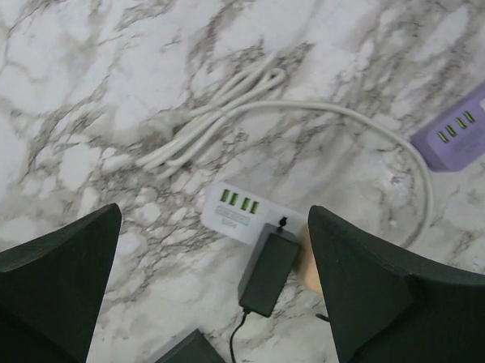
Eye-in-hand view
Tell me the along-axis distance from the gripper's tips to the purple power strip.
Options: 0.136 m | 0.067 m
0.136 m
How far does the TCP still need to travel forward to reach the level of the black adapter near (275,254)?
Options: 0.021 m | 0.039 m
0.039 m
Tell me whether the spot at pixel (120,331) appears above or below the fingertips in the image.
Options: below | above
below
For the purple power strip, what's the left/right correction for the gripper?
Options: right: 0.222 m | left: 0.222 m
right: 0.222 m
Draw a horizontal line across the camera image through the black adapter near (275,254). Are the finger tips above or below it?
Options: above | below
above
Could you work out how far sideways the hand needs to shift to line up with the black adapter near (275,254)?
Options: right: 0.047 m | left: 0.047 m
right: 0.047 m
